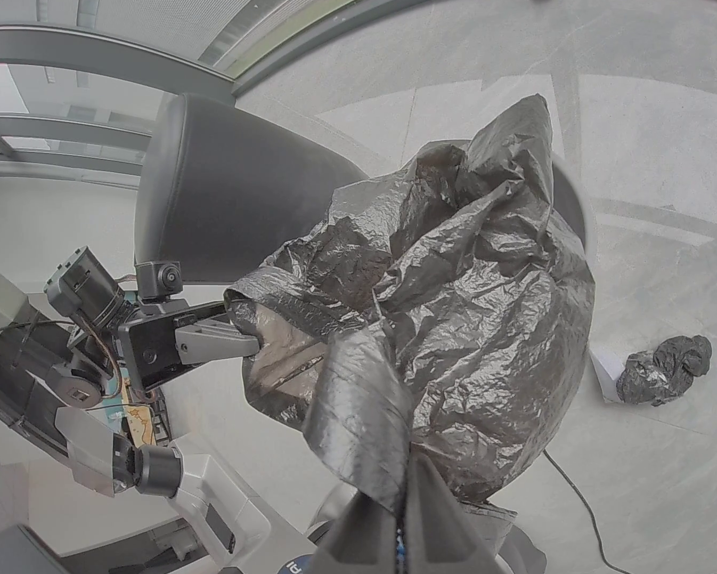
**Question:** If I'm looking through this camera, how far away is pixel [276, 386]? Use cm. Roughly is fine. Digits only.
**Answer:** 19

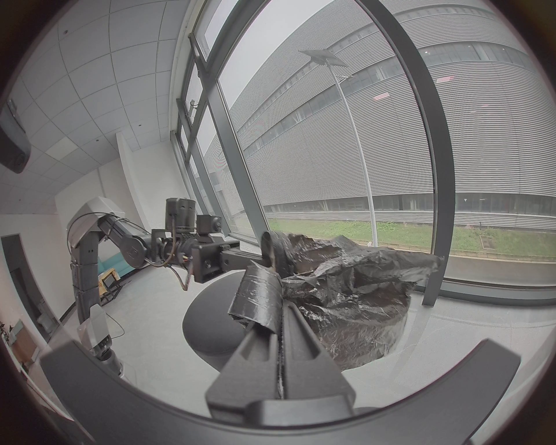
**Question:** If I'm looking through this camera, how far away is pixel [202, 306]? Use cm. Roughly is fine. Digits only.
**Answer:** 39

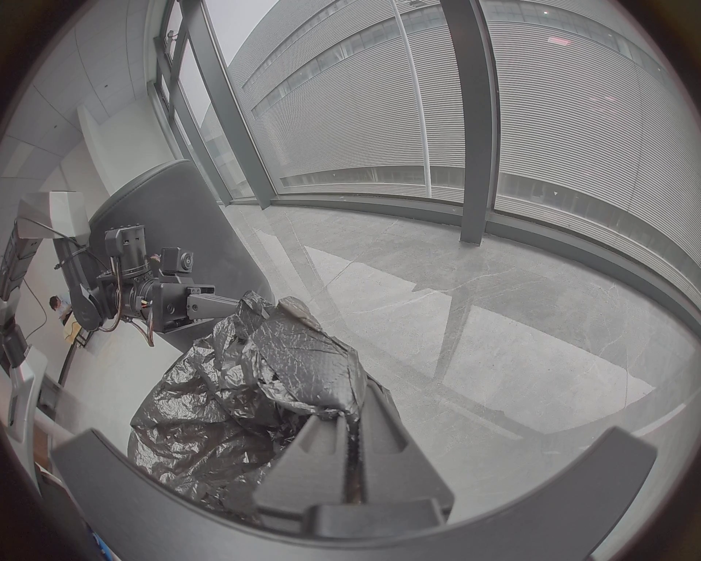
**Question:** If I'm looking through this camera, how far away is pixel [372, 302]? Use cm. Roughly is fine. Digits only.
**Answer:** 45

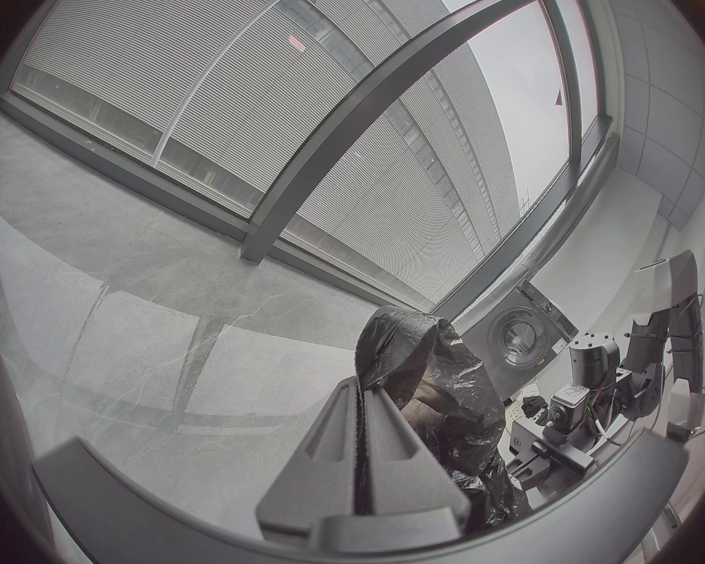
**Question:** If I'm looking through this camera, how far away is pixel [225, 167]? Use cm. Roughly is fine. Digits only.
**Answer:** 50

